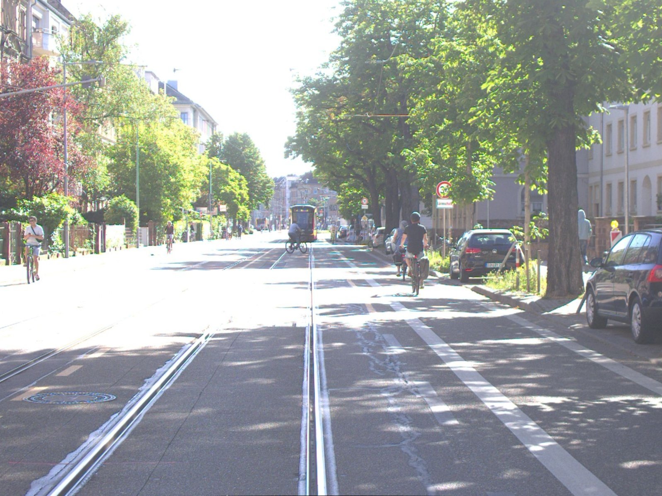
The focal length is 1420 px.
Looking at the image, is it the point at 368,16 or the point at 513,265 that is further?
the point at 368,16

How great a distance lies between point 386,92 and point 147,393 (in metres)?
53.4

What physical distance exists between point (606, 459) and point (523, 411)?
2208mm

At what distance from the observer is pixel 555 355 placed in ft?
55.2

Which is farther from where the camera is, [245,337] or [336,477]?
[245,337]

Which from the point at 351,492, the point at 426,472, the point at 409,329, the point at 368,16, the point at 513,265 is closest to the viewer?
the point at 351,492

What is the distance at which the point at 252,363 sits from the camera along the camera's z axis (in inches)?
594

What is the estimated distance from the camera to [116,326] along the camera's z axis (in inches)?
797

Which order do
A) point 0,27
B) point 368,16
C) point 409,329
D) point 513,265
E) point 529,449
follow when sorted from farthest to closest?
point 0,27
point 368,16
point 513,265
point 409,329
point 529,449

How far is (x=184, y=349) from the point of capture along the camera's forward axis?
16.6 m

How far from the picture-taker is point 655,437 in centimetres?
1047

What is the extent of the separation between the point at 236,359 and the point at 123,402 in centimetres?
357

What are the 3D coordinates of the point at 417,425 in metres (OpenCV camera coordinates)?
(0.66, 1.34, 10.78)

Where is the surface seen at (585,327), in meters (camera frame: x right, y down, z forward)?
(3.79, 1.17, 21.11)

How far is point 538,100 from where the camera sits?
2640 cm

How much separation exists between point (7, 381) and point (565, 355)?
6.75 metres

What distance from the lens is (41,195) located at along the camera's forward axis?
63138mm

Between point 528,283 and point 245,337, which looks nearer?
point 245,337

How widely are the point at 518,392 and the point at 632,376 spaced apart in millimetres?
2220

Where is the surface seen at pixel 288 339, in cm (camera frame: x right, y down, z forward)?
(-54, 116, 1804)

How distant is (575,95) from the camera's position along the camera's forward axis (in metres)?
26.4

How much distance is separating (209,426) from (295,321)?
10.9 metres

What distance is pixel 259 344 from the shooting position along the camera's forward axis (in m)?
17.3
